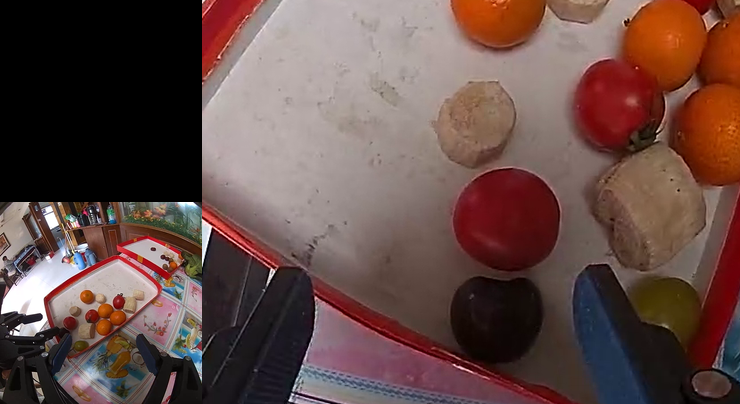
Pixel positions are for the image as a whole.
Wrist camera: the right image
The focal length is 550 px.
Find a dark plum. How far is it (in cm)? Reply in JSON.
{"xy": [497, 318], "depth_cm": 15.4}
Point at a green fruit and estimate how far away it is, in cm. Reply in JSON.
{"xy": [667, 303], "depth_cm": 15.8}
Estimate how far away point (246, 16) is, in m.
0.202
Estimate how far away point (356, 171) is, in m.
0.191
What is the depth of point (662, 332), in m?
0.090
